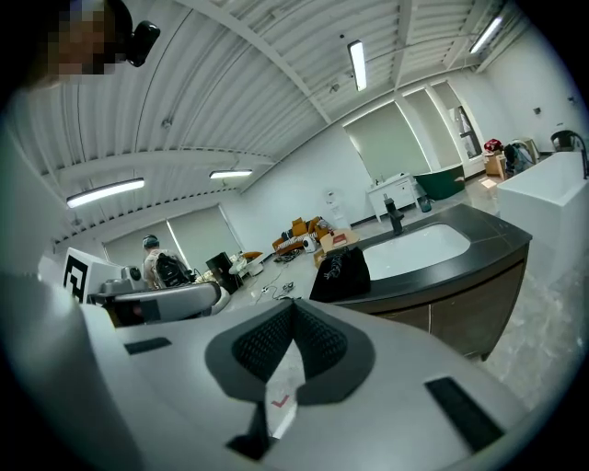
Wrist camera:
Farther one, the point at 400,294 or the point at 361,228?
1: the point at 361,228 2: the point at 400,294
1
Any idea how far the point at 400,294 is from the point at 381,210?
1: 10.6ft 2: 2.9ft 3: 5.6ft 4: 20.2ft
1
depth of the point at 293,195
1: 23.7ft 2: 14.0ft
2
Is the point at 381,210 nearer the camera than the point at 281,253 is?
1: Yes 2: No
1
Given 18ft, is the point at 175,227 nearer the camera than that?
1: Yes 2: No
1
